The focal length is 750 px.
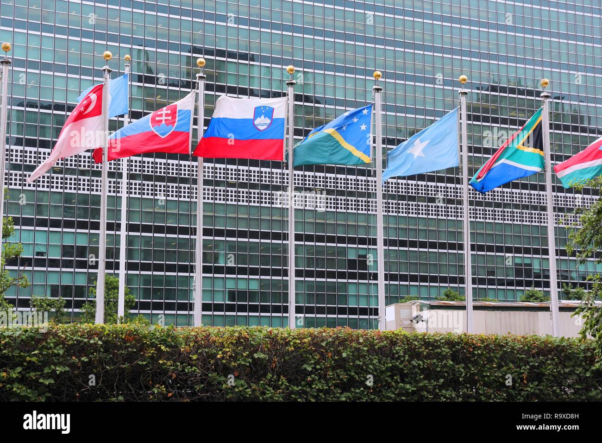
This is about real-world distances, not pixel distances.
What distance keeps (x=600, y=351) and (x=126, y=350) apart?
13854 mm

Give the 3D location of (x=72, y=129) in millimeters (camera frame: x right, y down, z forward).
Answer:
(-7918, -3169, 26125)

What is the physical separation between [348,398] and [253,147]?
9.63 metres

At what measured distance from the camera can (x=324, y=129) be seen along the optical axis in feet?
90.5

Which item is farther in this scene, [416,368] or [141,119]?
[141,119]

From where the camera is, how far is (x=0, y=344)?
19422 mm

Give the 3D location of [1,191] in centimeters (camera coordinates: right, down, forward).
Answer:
(-1030, -103, 2591)

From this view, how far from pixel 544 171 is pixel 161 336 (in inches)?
689

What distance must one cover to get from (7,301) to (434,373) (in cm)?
5980

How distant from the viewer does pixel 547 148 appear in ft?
99.1

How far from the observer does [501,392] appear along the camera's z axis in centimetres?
2334

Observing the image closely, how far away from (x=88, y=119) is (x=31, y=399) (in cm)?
1076

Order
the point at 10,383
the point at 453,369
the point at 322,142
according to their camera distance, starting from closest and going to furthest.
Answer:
the point at 10,383
the point at 453,369
the point at 322,142

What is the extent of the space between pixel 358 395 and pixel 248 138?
32.5 ft

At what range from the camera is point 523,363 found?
23.8 metres

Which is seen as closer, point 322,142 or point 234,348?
point 234,348

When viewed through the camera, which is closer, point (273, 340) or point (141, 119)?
point (273, 340)

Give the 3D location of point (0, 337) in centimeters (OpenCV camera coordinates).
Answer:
(-779, 301, 1956)

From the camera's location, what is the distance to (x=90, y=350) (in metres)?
20.2

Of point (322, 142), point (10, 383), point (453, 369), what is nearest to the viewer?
point (10, 383)

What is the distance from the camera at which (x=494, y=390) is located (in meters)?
23.4

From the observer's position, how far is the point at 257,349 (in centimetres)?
2159

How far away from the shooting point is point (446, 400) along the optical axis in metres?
22.8
